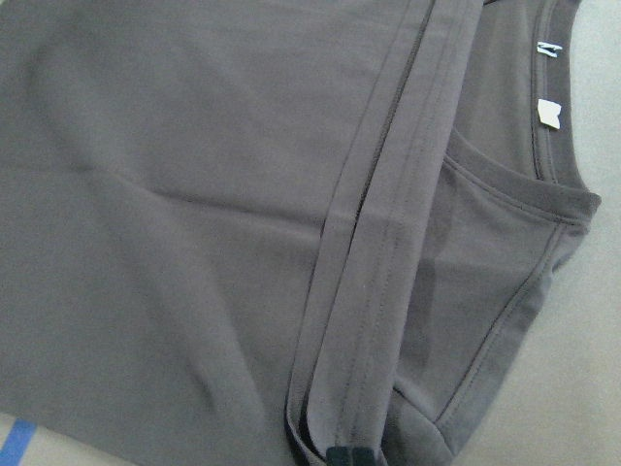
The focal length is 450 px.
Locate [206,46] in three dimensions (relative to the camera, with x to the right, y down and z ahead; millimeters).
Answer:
(-67, -118, 285)

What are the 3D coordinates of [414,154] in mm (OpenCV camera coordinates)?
(56, -42, 246)

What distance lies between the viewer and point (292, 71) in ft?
0.918

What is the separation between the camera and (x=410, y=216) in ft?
0.743

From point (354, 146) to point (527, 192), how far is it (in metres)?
0.096

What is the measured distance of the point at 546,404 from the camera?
0.197 metres

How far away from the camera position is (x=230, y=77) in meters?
0.275

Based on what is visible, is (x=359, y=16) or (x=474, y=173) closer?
(x=474, y=173)

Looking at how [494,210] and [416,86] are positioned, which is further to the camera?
[416,86]

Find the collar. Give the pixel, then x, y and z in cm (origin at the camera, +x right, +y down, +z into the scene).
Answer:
(513,184), at (10.9, -2.5, 24.2)

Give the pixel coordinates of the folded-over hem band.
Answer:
(389, 281)

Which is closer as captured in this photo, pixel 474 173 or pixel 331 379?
pixel 331 379

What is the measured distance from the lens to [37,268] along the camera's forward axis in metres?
0.230

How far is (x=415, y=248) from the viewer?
21.8cm

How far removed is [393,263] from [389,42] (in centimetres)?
15.9

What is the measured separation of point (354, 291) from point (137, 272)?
0.354 ft

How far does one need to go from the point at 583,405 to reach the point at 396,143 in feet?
0.510

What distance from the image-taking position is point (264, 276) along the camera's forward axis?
22.3cm

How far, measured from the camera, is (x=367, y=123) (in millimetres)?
263
